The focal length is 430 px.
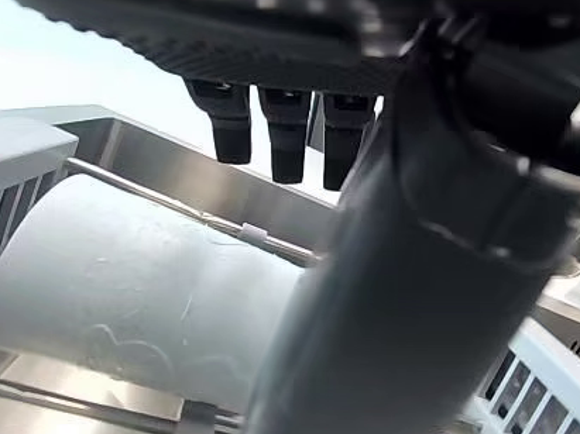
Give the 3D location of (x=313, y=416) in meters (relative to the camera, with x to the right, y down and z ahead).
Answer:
(0.005, 0.036, 0.080)

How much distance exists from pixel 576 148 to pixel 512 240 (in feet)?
0.058

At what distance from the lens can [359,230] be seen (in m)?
0.063

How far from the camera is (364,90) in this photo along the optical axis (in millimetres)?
81

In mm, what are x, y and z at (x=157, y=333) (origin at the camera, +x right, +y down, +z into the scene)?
(-43, 38, 153)

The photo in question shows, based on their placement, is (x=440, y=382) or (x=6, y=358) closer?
(x=440, y=382)

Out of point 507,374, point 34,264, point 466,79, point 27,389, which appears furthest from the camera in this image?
point 507,374

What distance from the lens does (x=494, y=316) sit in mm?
58

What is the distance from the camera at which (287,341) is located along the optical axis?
0.082 metres

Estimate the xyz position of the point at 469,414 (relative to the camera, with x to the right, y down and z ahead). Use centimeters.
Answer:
(10.7, 11.8, 24.9)

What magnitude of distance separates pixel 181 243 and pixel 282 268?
0.038 meters

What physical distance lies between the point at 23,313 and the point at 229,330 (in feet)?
0.202

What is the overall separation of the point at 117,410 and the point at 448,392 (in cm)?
16.4

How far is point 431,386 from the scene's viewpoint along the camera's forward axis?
6.7 centimetres

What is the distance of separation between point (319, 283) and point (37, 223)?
0.118 metres

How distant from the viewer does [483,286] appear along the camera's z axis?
0.181 ft

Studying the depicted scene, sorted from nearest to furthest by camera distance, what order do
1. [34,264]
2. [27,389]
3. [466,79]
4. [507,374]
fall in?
[466,79], [34,264], [27,389], [507,374]

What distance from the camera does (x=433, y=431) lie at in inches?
2.98

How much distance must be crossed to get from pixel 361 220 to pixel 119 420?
0.567 ft

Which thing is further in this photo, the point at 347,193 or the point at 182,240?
the point at 182,240

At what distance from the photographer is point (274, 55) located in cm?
7.0

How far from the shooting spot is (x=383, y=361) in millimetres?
67
